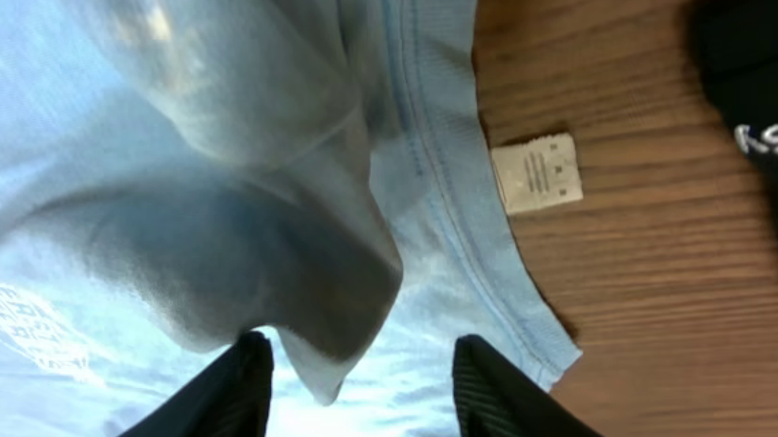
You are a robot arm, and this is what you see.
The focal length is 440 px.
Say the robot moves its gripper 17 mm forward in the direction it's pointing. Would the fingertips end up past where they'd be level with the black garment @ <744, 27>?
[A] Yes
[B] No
B
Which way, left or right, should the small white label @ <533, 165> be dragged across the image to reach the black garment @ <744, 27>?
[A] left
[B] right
B
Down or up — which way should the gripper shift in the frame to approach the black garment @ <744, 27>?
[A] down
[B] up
B
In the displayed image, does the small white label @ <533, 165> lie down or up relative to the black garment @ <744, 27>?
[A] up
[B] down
B
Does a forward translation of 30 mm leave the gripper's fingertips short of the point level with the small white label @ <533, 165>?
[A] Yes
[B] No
A
